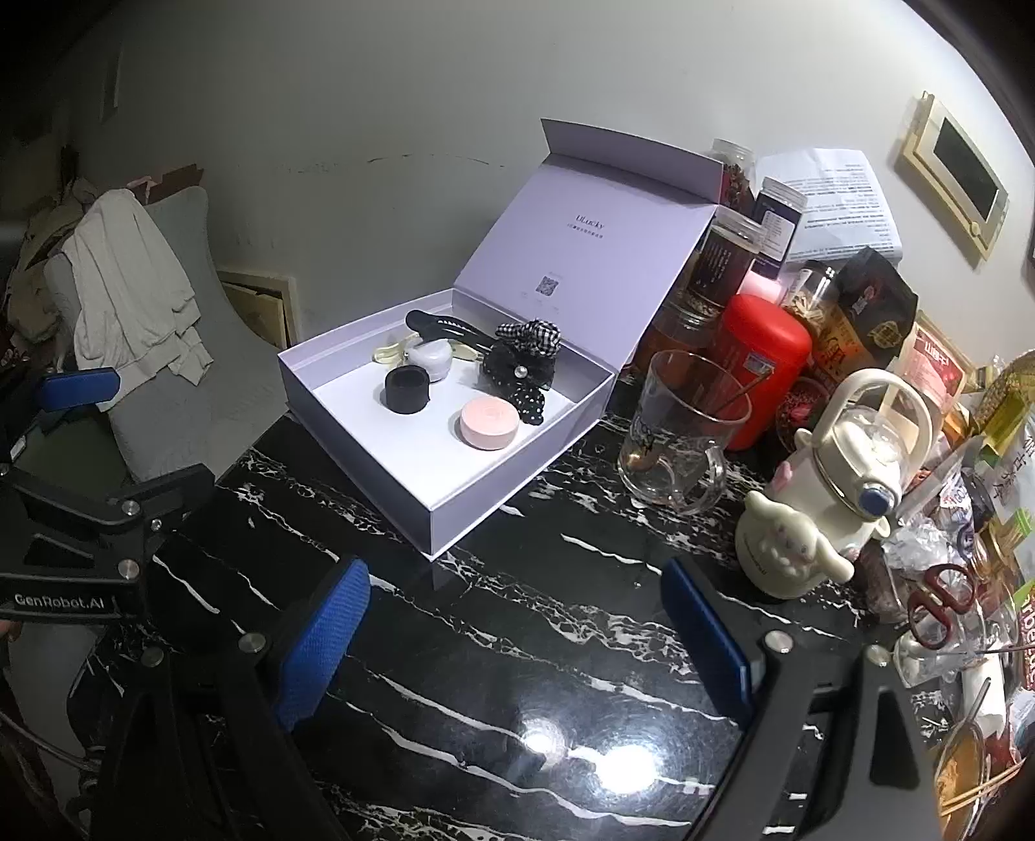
Operator: Would a gripper moving from the black hair clip to the red canister need to go leftward in the frame? Return JSON.
Robot: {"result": "no"}
Operator: If the red canister were spun around to face directly away from the black hair clip, which side of the picture would it be facing, left or right? Return JSON.
Robot: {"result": "right"}
Operator: If they were matching objects, which would take up fewer pixels in this wrist-camera shot, the figurine or the red canister? Return JSON.
Robot: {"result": "the red canister"}
Operator: With focus locked on the red canister, does the figurine sit in front of the focus or behind the focus? Return JSON.
Robot: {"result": "in front of the focus"}
